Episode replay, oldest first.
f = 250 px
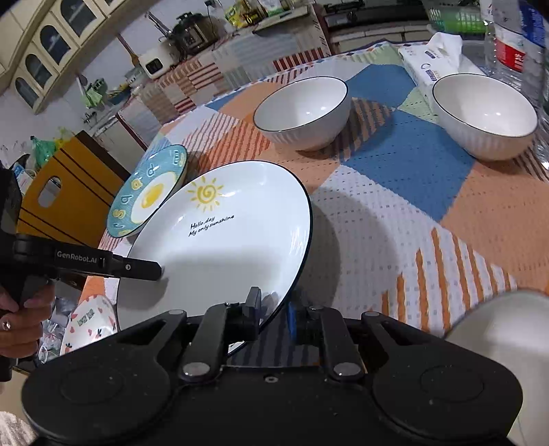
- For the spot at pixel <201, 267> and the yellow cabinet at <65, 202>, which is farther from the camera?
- the yellow cabinet at <65, 202>
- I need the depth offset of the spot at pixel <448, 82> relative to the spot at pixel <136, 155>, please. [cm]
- approx. -144.9cm
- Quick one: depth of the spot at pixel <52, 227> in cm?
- approx. 49.9cm
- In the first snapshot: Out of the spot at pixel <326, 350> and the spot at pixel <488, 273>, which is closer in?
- the spot at pixel <326, 350>
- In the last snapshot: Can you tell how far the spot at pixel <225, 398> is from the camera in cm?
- approx. 4.8cm
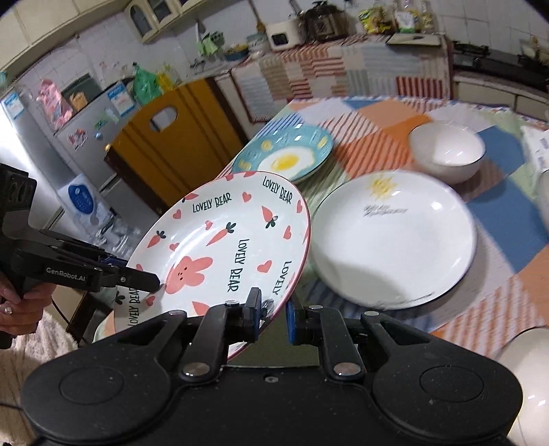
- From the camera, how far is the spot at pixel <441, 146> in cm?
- approx. 32.4cm
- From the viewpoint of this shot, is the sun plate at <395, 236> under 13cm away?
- no
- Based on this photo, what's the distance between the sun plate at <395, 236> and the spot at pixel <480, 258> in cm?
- approx. 11.5cm
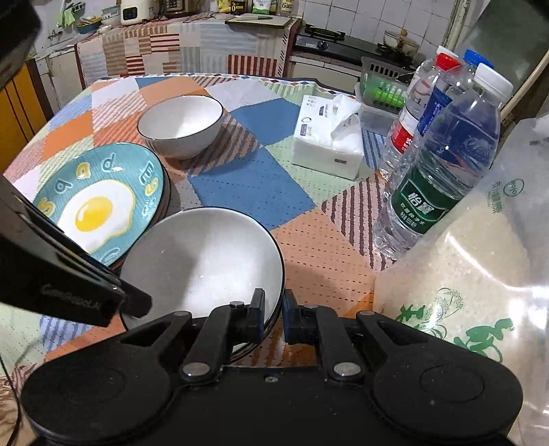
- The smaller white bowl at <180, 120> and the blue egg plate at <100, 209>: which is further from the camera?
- the smaller white bowl
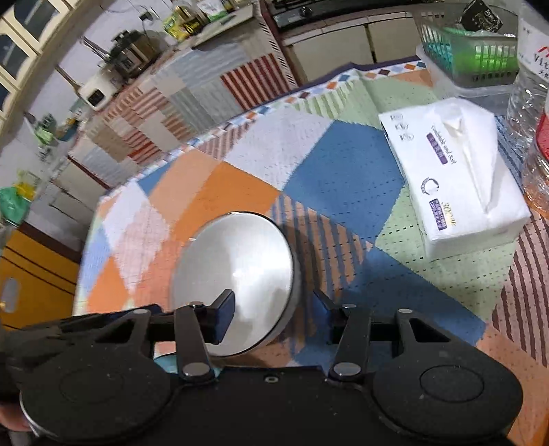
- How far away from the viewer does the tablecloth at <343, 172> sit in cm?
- approx. 26.1cm
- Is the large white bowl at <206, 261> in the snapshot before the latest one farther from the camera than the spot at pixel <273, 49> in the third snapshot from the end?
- no
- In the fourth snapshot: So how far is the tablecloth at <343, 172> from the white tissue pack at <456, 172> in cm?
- approx. 13.0cm
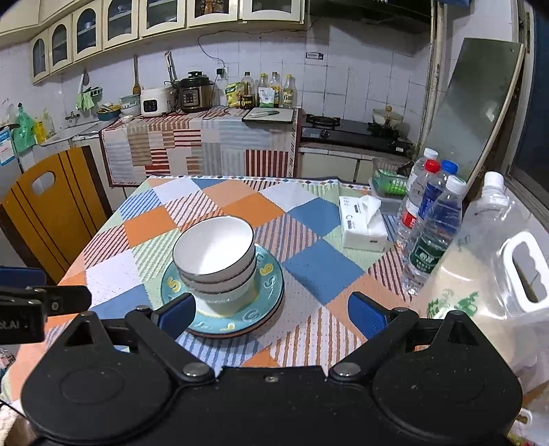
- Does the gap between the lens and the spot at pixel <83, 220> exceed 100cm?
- no
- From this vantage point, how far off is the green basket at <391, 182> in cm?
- approx. 56.6cm
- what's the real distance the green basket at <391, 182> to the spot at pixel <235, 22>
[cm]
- approx. 133.6cm
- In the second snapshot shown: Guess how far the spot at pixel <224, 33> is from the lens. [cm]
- approx. 159.0cm
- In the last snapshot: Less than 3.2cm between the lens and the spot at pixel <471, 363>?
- no
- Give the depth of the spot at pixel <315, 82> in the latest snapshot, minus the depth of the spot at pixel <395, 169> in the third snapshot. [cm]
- 120.6cm
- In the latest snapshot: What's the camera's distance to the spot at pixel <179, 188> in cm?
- approx. 73.9cm
